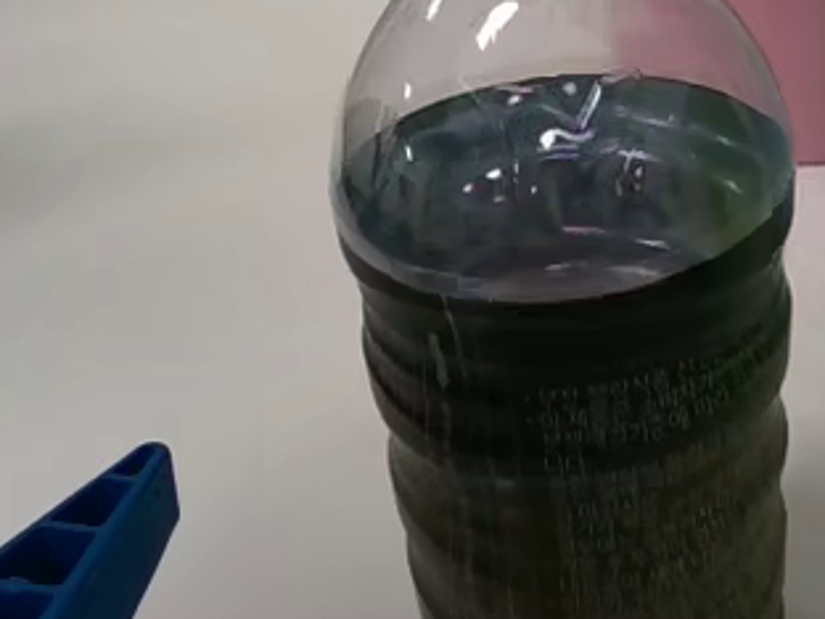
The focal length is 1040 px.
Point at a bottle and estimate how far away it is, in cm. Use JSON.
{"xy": [561, 210], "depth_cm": 12.9}
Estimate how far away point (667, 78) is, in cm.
13.6
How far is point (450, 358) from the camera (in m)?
0.14
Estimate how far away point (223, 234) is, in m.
0.38
